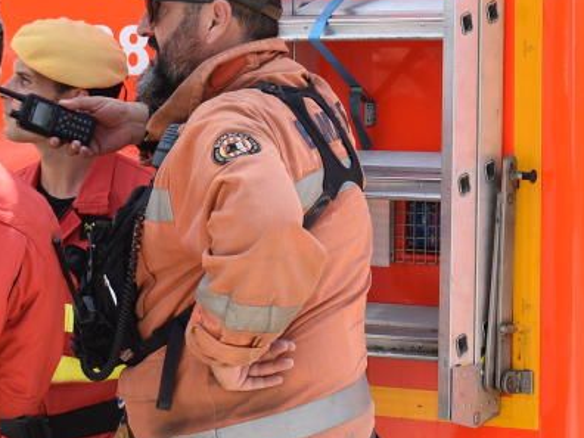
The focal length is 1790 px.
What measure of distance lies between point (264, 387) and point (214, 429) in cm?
12

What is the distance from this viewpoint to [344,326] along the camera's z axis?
3.15 m

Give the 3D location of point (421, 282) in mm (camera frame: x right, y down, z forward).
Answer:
(251, 123, 3493)

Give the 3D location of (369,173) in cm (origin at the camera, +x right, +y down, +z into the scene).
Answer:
(15, -9, 341)

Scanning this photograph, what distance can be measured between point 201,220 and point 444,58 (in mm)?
568

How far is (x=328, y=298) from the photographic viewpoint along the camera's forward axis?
313cm

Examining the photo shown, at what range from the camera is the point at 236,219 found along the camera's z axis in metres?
2.86

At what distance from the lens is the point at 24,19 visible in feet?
12.9

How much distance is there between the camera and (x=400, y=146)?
3471 mm

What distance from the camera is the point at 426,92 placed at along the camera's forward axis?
343 cm

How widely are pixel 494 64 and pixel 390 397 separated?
685 millimetres

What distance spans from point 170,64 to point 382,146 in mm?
472

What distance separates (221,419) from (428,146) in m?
0.69

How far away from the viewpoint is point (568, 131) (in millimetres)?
3239

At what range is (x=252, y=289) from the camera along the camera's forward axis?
2.87 metres

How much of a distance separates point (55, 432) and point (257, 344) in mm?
822

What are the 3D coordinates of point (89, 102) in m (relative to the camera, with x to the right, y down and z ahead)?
(-0.41, -0.23, 3.61)

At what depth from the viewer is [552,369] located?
3264mm
